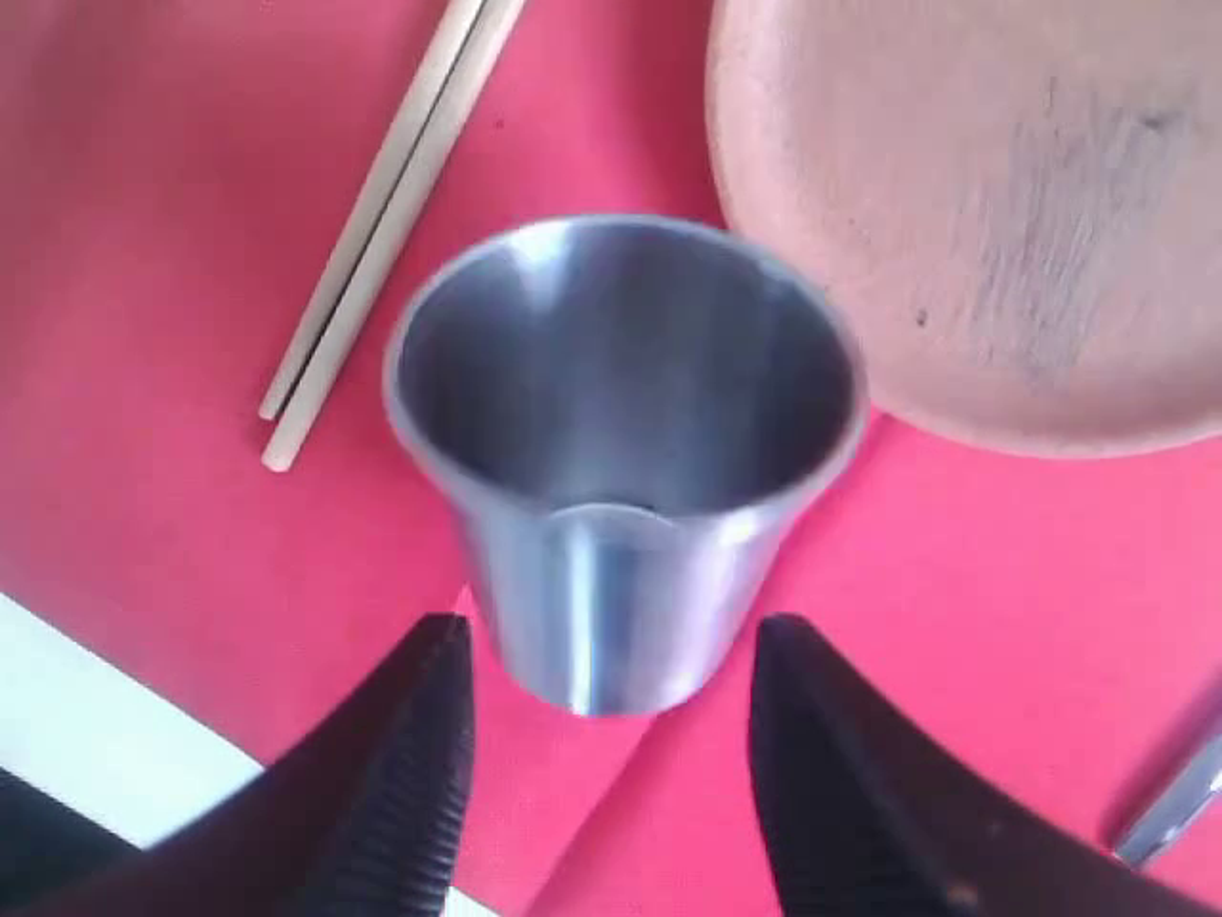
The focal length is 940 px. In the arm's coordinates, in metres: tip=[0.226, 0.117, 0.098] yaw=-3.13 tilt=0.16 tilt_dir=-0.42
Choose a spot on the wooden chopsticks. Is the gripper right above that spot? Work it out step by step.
Wooden chopsticks: pixel (384, 230)
Spot straight below the gripper: (673, 437)
Offset right in the image ≈ -0.068 m
Offset up in the image ≈ 0.045 m
Image right, in the arm's axes = (cos(yaw), sin(yaw)) = (cos(-3.13), sin(-3.13)) = (-1.000, -0.012)
Image up, in the arm's axes = (-sin(yaw), cos(yaw)) = (0.012, -1.000)
Move = offset right × image right + offset up × image up = -0.068 × (-1.000, -0.012) + 0.045 × (0.012, -1.000) = (0.069, -0.044) m
Goal = tip + move = (0.226, 0.117) + (0.069, -0.044) = (0.295, 0.073) m
Length of the move = √(0.069² + (-0.044)²) = 0.082 m
Lined up (within 0.02 m)? 0.082 ≥ 0.02, so no
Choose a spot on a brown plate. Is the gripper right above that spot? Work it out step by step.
Brown plate: pixel (993, 213)
Spot straight below the gripper: (673, 437)
Offset right in the image ≈ 0.065 m
Offset up in the image ≈ 0.053 m
Image right, in the arm's axes = (cos(yaw), sin(yaw)) = (cos(-3.13), sin(-3.13)) = (-1.000, -0.012)
Image up, in the arm's axes = (-sin(yaw), cos(yaw)) = (0.012, -1.000)
Move = offset right × image right + offset up × image up = 0.065 × (-1.000, -0.012) + 0.053 × (0.012, -1.000) = (-0.064, -0.054) m
Goal = tip + move = (0.226, 0.117) + (-0.064, -0.054) = (0.162, 0.063) m
Length of the move = √((-0.064)² + (-0.054)²) = 0.084 m
Lined up (within 0.02 m)? 0.084 ≥ 0.02, so no
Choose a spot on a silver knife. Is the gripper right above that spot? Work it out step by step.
Silver knife: pixel (1169, 812)
Spot straight below the gripper: (673, 437)
Offset right in the image ≈ 0.123 m
Offset up in the image ≈ -0.084 m
Image right, in the arm's axes = (cos(yaw), sin(yaw)) = (cos(-3.13), sin(-3.13)) = (-1.000, -0.012)
Image up, in the arm's axes = (-sin(yaw), cos(yaw)) = (0.012, -1.000)
Move = offset right × image right + offset up × image up = 0.123 × (-1.000, -0.012) + (-0.084) × (0.012, -1.000) = (-0.124, 0.083) m
Goal = tip + move = (0.226, 0.117) + (-0.124, 0.083) = (0.102, 0.200) m
Length of the move = √((-0.124)² + 0.083²) = 0.149 m
Lined up (within 0.02 m)? 0.149 ≥ 0.02, so no
